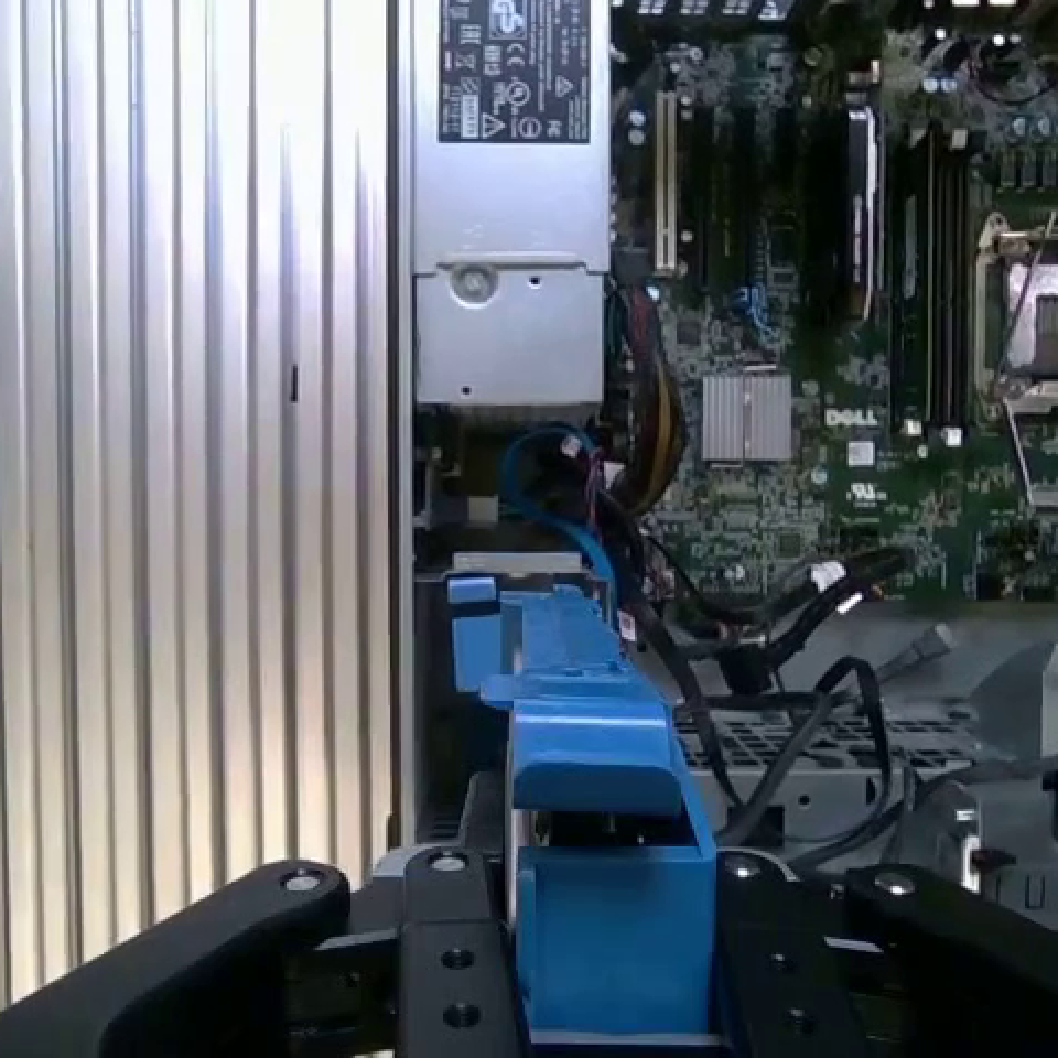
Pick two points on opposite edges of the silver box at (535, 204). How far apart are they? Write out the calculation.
Real size ≈ 6.3 cm
Edges: (415, 204), (607, 204)
Size in pixels = 607 - 415 = 192 px
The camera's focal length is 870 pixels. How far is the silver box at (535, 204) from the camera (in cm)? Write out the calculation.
Depth = focal length × real size / size in pixels = 870 × 6.3 / 192 = 28.5 cm
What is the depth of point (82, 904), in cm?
46.7
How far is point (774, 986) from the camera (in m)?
0.089
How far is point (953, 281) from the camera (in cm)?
41.8
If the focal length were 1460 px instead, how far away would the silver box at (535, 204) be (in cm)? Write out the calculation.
Depth = focal length × real size / size in pixels = 1460 × 6.3 / 192 = 47.9 cm
